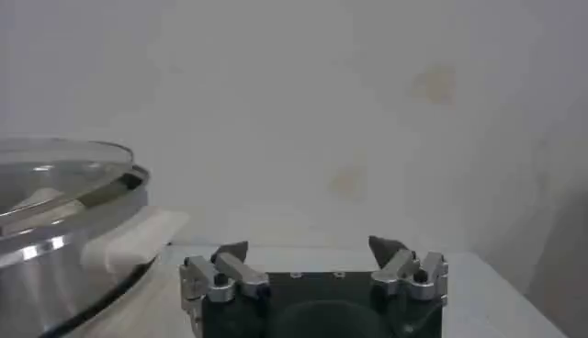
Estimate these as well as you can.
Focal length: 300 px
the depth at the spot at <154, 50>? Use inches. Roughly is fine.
Approx. 21 inches.
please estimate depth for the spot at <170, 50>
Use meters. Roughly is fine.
Approx. 0.53 meters.
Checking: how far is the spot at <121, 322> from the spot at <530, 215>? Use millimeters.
Approx. 686 millimeters.
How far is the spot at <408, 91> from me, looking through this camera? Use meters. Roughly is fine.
Approx. 0.53 meters.
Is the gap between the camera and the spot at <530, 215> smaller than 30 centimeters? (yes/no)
No.
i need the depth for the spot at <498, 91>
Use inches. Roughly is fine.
Approx. 21 inches.
